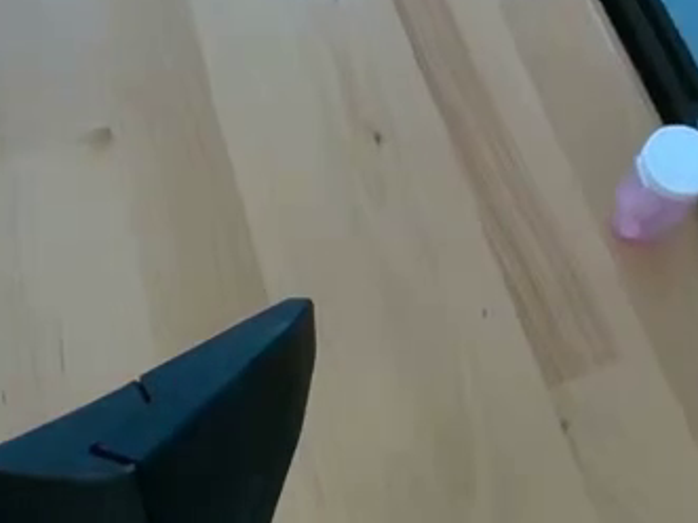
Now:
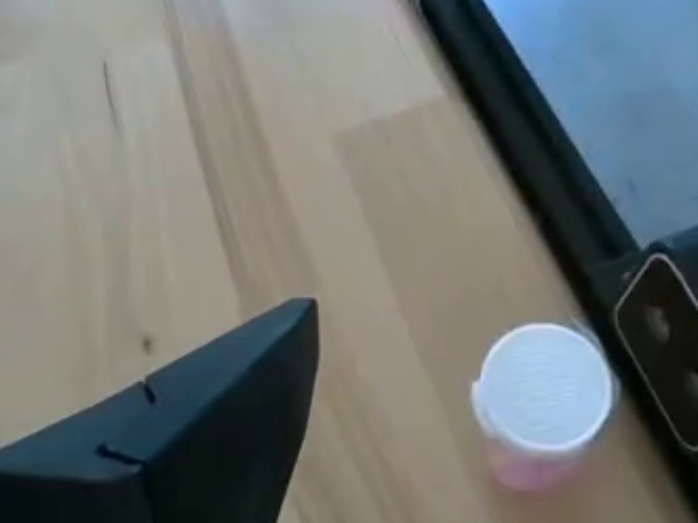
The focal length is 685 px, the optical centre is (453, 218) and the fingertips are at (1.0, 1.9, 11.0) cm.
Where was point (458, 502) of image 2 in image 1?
[591, 244]
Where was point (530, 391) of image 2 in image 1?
[672, 160]
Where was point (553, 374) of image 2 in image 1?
[684, 152]
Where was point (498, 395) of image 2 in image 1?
[654, 159]
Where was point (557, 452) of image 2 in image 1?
[687, 194]
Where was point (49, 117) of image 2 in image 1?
out of view
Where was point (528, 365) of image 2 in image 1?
[669, 146]
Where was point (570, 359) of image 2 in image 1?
[694, 145]
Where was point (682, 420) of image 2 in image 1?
out of view
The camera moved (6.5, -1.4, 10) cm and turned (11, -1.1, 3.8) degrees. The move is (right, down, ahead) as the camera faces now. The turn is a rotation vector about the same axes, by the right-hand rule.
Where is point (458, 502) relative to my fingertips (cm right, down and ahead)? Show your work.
Same point in image 1: (591, 244)
Lens distortion: small
Corrected for the turn = (591, 244) rotated by (-11, 1.1, -3.8) degrees = (614, 369)
Parallax in x = 614 − 458 = 156 px
Pixels from centre = 614 − 453 = 161 px
Depth = (focal length × move right − pixels from centre × move ahead) / parallax = (685 × 6.5 − 161 × 10) / 156 = (4452.5 − 1610) / 156 = 2842.5 / 156 = 18.2 cm
Right of the camera = (x − centre x) × depth / focal length = (458 − 453) × 18.2 / 685 = 0.1 cm
Down from the camera = (y − centre y) × depth / focal length = (502 − 218) × 18.2 / 685 = 7.5 cm
From the fingertips = (right, down, depth) − fingertips = (0.1, 7.5, 18.2) − (1.0, 1.9, 11.0) = (-0.9, 5.6, 7.2) cm
Would the fingertips close on that exact spot? no
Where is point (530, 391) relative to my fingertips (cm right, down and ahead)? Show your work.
Same point in image 1: (672, 160)
Lens distortion: small
Corrected for the turn = (672, 160) rotated by (-11, 1.1, -3.8) degrees = (687, 277)
Parallax in x = 687 − 530 = 157 px
Pixels from centre = 687 − 453 = 234 px
Depth = (focal length × move right − pixels from centre × move ahead) / parallax = (685 × 6.5 − 234 × 10) / 157 = (4452.5 − 2340) / 157 = 2112.5 / 157 = 13.5 cm
Right of the camera = (x − centre x) × depth / focal length = (530 − 453) × 13.5 / 685 = 1.5 cm
Down from the camera = (y − centre y) × depth / focal length = (391 − 218) × 13.5 / 685 = 3.4 cm
From the fingertips = (right, down, depth) − fingertips = (1.5, 3.4, 13.5) − (1.0, 1.9, 11.0) = (0.5, 1.5, 2.5) cm
Would the fingertips close on that exact spot? no
